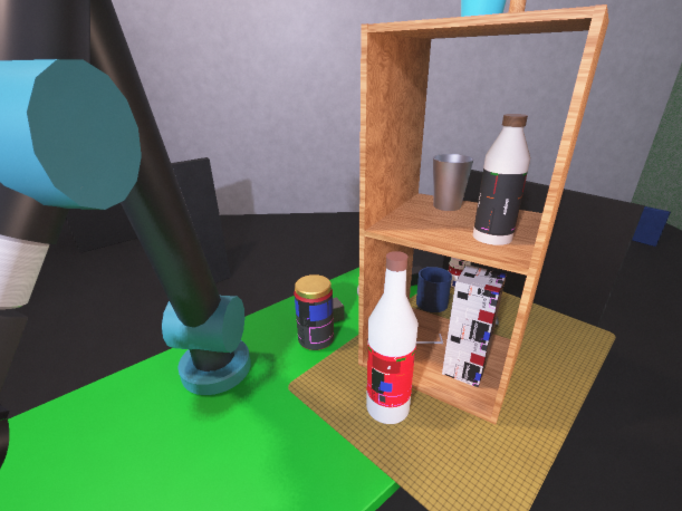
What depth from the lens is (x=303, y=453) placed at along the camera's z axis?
581mm

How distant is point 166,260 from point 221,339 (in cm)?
17.4

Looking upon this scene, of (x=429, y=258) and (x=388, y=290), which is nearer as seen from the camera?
(x=388, y=290)

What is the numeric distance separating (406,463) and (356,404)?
5.24 inches

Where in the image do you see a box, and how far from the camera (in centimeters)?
[472, 324], 63.3 centimeters

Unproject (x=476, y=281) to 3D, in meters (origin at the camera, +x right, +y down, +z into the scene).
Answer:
(0.224, 0.044, 0.616)

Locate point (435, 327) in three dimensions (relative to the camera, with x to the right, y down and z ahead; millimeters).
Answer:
(215, 164, 840)

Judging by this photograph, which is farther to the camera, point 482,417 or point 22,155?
point 482,417

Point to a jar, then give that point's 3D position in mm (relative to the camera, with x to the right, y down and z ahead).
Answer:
[314, 311], at (-53, 113, 739)

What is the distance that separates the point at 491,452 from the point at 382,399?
184 millimetres

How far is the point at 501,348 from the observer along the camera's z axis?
774 millimetres

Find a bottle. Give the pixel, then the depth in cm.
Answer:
(391, 347), 55.0 cm

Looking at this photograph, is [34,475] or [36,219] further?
[34,475]

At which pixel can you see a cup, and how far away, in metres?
[450,180], 0.653 metres

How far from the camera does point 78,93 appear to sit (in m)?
0.253

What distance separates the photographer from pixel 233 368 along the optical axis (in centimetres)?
69.9

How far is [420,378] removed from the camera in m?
0.704

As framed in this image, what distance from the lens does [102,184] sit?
0.907ft

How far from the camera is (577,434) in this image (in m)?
1.316

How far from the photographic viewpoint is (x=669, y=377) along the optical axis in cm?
154.5

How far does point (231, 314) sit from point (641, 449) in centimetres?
146.6
